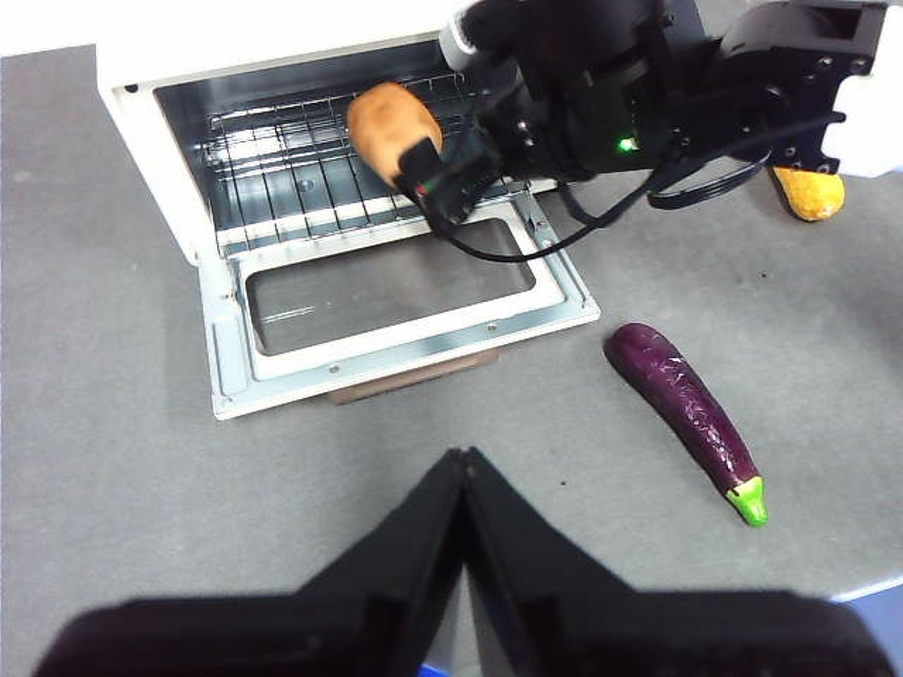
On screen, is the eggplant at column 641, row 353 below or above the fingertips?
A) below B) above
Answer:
B
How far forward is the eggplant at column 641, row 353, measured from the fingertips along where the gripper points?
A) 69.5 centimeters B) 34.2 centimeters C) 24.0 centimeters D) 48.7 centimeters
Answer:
B
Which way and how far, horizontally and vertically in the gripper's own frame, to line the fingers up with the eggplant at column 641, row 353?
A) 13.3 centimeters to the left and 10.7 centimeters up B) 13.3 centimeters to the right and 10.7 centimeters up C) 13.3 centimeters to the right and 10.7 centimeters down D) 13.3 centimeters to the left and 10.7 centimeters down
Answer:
C
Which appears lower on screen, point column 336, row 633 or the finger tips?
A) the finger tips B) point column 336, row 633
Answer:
B
